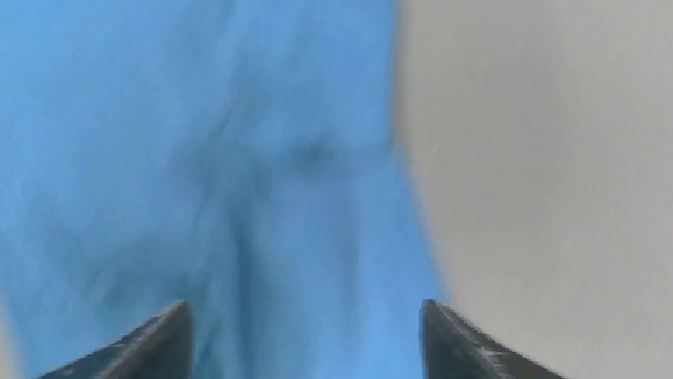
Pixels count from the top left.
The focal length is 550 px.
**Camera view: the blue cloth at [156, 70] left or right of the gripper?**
left

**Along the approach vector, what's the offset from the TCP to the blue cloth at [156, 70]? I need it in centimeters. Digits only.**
16.1

